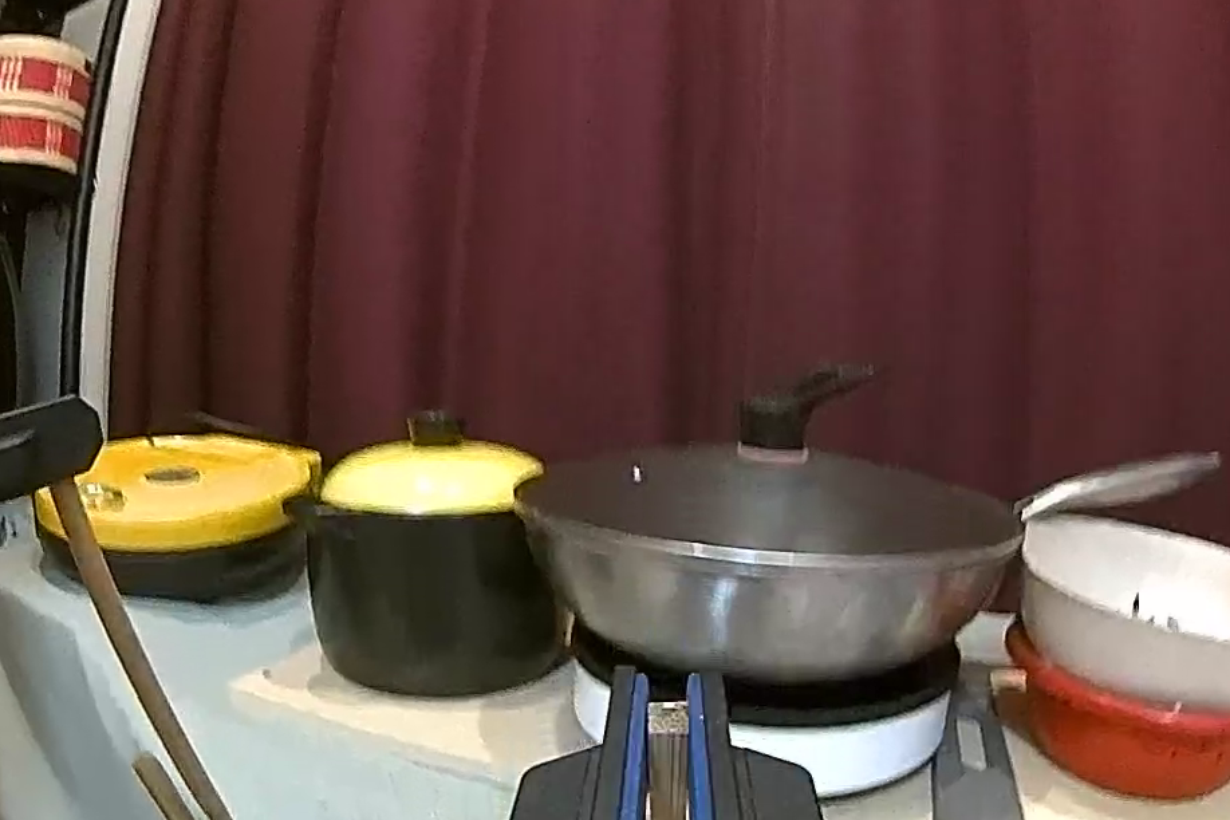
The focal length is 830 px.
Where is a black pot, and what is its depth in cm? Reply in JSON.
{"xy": [441, 604], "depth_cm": 56.4}
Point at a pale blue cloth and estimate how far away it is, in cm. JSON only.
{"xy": [347, 779], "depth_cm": 48.4}
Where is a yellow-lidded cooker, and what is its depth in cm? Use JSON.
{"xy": [186, 497], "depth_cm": 66.1}
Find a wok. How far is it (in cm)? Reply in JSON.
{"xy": [776, 578], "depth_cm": 39.2}
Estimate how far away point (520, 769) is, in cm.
49.7
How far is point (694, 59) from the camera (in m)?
0.85
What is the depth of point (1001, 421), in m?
0.81
